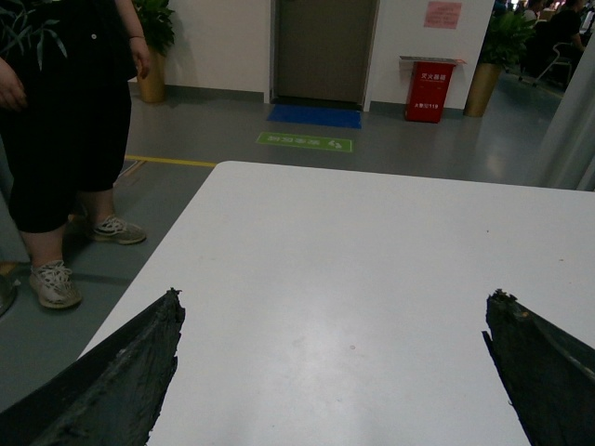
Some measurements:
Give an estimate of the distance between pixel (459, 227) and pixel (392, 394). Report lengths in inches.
roughly 13.5 in
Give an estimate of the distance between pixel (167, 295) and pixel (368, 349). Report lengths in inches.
roughly 11.6 in
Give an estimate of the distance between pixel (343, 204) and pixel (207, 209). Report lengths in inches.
roughly 8.7 in
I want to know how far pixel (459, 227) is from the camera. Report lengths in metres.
0.572 m.
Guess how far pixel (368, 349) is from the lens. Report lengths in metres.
0.353 m, roughly.
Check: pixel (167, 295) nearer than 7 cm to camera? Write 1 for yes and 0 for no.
0
